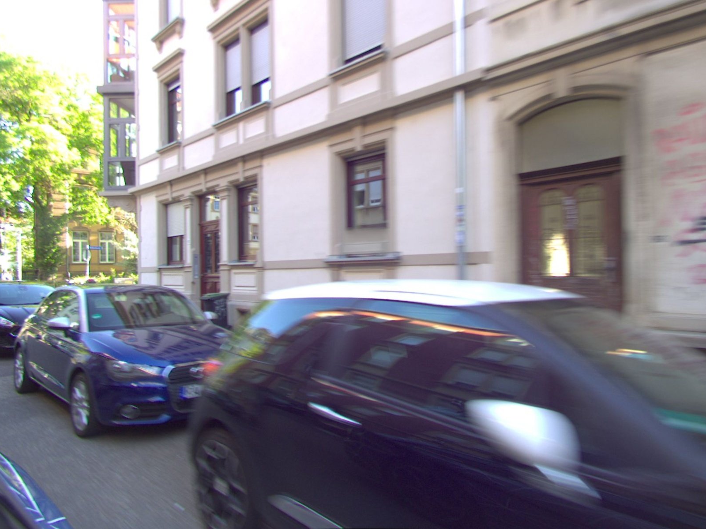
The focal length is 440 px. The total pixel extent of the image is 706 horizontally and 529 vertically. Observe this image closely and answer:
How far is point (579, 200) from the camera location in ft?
17.4

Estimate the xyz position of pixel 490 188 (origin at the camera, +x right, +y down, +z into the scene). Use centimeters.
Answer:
(187, -100, 590)

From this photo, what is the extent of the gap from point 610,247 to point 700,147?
1.31m

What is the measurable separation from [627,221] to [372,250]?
160 inches

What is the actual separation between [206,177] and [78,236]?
3909 cm

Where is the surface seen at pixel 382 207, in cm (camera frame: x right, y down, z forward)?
(56, -103, 819)

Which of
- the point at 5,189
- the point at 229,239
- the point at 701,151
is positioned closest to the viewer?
the point at 701,151

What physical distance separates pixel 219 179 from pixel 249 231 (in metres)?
1.40

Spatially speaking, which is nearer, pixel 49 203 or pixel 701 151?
pixel 701 151

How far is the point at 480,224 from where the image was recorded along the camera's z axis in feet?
19.7

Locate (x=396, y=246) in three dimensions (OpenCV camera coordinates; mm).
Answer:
(693, -277, 6979)

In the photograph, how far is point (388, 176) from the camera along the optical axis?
7198mm

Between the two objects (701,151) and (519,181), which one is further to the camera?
(519,181)

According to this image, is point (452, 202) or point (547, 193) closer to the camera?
point (547, 193)

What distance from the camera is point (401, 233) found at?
695cm

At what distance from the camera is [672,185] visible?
4.54 meters

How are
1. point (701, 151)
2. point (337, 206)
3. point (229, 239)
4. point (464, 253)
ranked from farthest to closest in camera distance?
point (229, 239) > point (337, 206) > point (464, 253) > point (701, 151)

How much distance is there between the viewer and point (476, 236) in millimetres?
6083

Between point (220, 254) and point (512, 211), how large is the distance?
8344 millimetres

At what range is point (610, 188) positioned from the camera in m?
5.11

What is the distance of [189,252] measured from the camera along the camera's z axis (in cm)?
1173

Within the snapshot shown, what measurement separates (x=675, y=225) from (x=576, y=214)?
1066 millimetres

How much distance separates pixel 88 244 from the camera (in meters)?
43.4
